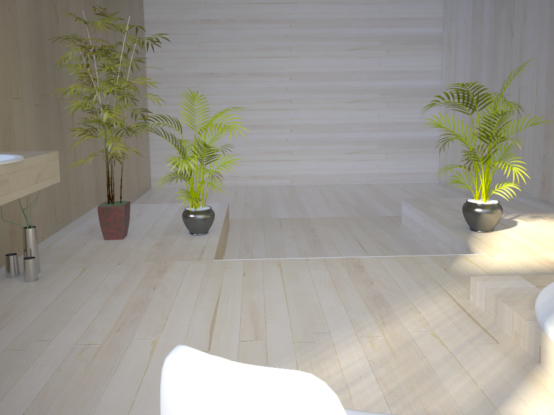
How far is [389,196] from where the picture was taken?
286 inches

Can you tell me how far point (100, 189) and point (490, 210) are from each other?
3.81 m

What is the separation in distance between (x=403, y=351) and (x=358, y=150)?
6313 mm

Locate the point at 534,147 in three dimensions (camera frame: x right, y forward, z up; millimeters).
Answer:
(2692, 5523, 626)

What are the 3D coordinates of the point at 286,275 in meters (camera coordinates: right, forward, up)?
(0.06, 3.20, -0.41)

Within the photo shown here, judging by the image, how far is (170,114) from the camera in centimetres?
809

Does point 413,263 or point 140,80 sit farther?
point 140,80

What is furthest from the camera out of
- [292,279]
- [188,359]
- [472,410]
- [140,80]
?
[140,80]

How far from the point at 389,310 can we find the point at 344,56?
20.0ft

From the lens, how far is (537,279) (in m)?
2.71

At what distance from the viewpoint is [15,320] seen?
2586 mm

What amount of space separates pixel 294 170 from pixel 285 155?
10.9 inches

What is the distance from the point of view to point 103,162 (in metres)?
5.67

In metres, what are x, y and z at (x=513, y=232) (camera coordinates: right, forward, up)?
(1.85, 4.16, -0.19)

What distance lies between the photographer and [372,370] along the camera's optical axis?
2.08 meters

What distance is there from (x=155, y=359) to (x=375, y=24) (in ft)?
23.0

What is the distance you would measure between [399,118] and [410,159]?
26.4 inches

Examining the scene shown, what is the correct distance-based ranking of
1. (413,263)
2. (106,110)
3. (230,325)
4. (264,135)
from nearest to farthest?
(230,325)
(413,263)
(106,110)
(264,135)

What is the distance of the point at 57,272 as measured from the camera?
330 cm

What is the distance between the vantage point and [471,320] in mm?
2534

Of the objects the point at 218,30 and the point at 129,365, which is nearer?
the point at 129,365

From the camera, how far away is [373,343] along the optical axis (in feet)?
7.57

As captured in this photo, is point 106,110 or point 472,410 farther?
point 106,110
